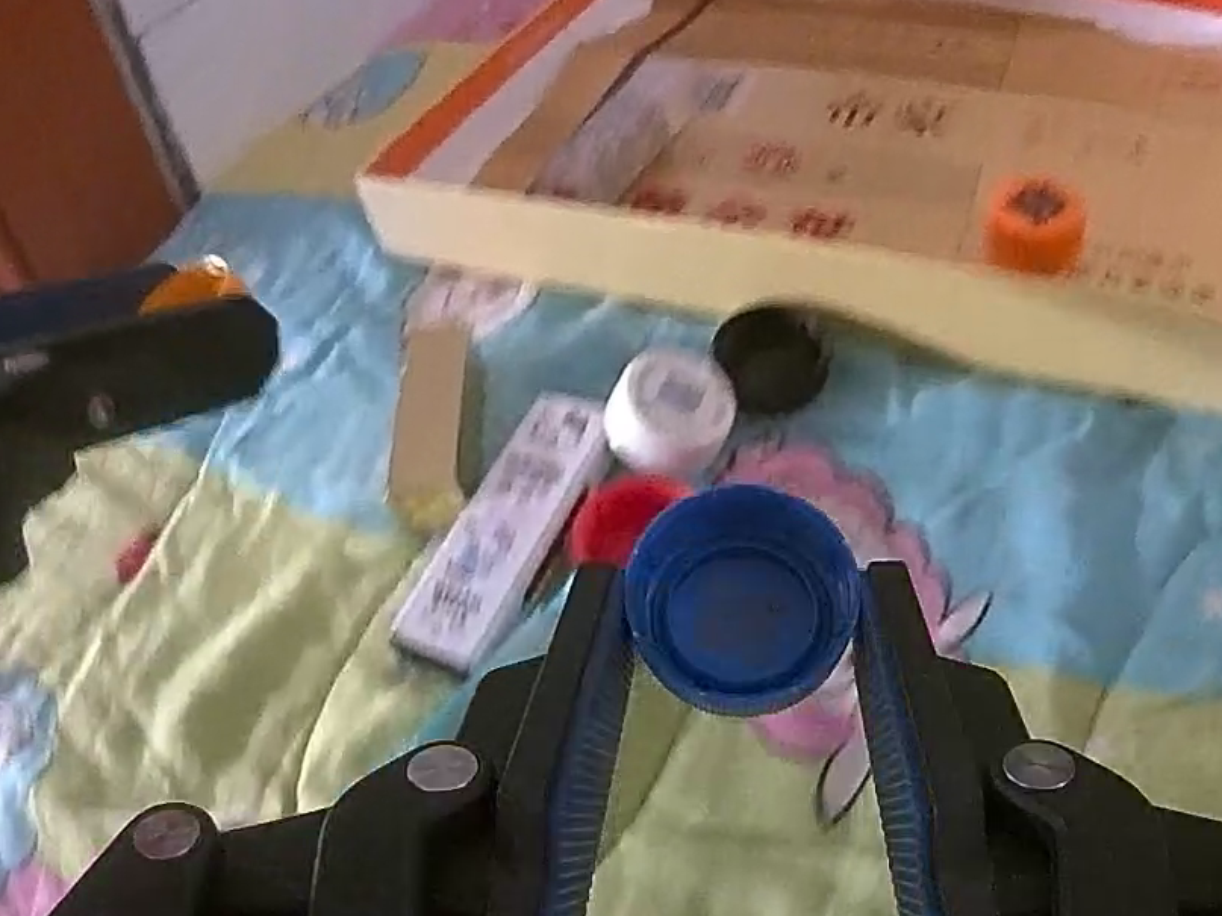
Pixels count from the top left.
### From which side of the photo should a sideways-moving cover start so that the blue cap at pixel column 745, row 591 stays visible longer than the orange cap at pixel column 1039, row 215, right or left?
right

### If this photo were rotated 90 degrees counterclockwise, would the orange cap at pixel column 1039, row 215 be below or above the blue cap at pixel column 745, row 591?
above

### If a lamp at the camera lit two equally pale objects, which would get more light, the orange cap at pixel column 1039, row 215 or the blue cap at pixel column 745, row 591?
the blue cap

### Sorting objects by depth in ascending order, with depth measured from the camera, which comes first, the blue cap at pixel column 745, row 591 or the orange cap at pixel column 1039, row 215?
the blue cap

